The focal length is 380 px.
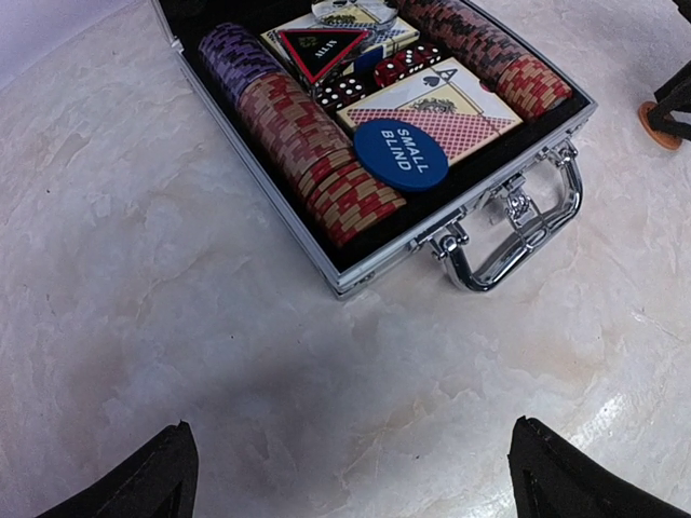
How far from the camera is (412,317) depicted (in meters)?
0.19

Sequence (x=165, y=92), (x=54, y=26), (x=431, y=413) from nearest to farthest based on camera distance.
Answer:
(x=431, y=413)
(x=165, y=92)
(x=54, y=26)

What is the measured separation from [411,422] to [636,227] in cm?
19.1

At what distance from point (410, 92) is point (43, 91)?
0.35m

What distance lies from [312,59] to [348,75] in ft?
0.09

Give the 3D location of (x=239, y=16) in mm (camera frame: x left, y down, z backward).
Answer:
(75, -169, -221)

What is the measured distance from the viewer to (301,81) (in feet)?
0.68

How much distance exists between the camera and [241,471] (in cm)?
16.3

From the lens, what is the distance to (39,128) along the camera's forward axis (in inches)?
9.80

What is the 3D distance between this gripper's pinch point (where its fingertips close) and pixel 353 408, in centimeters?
8.1

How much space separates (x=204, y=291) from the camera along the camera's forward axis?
195mm

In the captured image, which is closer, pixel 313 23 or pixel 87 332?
pixel 87 332

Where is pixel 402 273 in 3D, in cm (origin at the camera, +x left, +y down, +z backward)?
(-2.9, 0.7, -19.5)

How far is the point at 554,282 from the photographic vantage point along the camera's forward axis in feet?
0.63

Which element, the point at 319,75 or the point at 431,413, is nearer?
the point at 431,413

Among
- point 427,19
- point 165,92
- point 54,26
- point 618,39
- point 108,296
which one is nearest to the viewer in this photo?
point 108,296

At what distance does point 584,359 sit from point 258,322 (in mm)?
176

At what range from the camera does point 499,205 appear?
20.5 cm

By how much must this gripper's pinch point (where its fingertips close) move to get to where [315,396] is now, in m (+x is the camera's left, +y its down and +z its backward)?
(0.016, 0.015, -0.081)

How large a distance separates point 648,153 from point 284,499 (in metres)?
0.33

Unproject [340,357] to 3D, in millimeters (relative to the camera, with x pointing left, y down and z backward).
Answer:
(3, 48, -182)

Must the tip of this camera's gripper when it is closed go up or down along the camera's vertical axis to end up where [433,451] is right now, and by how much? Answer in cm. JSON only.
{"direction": "down", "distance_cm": 4.1}

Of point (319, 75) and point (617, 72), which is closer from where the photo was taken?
point (319, 75)

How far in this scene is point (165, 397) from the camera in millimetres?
176

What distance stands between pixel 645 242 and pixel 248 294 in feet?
0.81

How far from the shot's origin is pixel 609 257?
0.19 metres

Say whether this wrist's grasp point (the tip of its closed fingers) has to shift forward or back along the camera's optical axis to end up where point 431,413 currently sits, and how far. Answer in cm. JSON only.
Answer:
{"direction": "forward", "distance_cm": 7.6}
